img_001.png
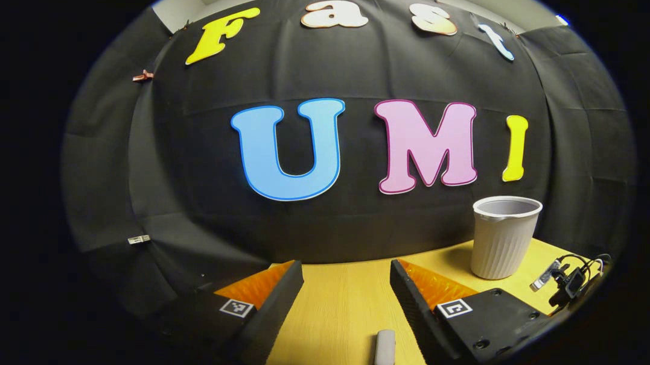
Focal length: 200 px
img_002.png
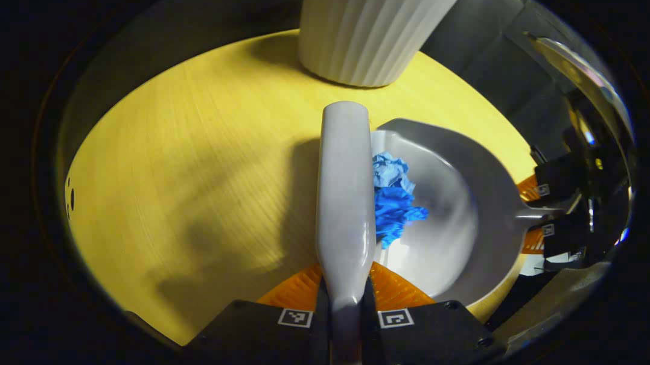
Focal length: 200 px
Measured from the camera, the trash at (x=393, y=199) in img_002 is 142 mm away.
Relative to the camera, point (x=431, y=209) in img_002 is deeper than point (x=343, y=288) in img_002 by 77 mm.
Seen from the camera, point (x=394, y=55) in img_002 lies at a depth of 181 mm.
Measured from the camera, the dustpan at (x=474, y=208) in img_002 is 172 mm away.
